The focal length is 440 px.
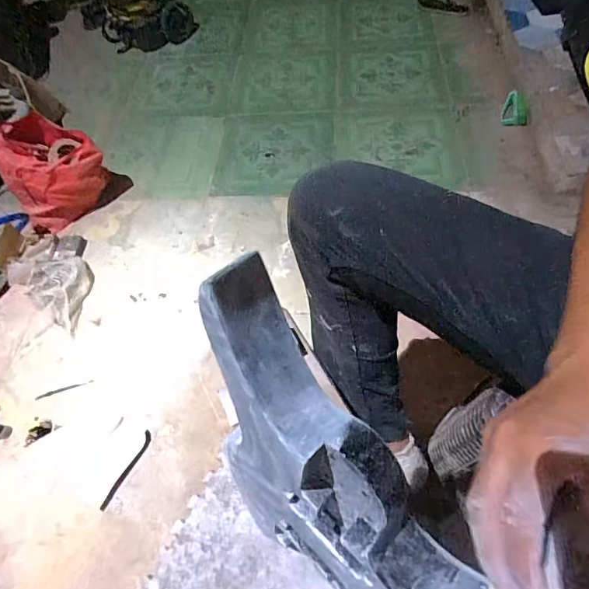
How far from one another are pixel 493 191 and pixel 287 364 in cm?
111.9

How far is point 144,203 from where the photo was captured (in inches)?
53.18

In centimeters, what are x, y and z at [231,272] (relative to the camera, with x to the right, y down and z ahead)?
(-3.4, -1.3, 24.5)

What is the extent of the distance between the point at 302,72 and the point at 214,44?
1.263 ft

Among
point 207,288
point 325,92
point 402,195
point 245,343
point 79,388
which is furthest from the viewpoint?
point 325,92

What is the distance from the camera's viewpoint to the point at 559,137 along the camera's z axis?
115.8 cm

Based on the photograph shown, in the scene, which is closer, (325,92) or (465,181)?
(465,181)

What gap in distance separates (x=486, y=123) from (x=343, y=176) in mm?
1137

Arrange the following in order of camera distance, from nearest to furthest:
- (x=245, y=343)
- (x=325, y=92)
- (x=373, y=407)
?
1. (x=245, y=343)
2. (x=373, y=407)
3. (x=325, y=92)

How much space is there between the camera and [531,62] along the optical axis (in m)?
1.340

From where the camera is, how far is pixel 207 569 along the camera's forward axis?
0.530 meters

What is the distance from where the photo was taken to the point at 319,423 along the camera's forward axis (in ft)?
0.973

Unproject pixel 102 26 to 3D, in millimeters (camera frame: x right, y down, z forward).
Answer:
(-743, -1046, 1657)

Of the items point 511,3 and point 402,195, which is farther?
point 511,3

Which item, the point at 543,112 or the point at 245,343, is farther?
the point at 543,112

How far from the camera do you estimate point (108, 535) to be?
1.844 ft

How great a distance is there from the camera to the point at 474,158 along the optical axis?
1.291 metres

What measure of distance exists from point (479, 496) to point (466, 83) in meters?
1.634

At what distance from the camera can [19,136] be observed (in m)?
1.159

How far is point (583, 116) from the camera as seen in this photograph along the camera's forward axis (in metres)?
1.170

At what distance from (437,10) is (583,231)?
175.5 centimetres

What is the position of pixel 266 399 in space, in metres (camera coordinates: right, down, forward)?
(-0.016, 0.064, 0.286)

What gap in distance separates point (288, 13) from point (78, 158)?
128.7 cm
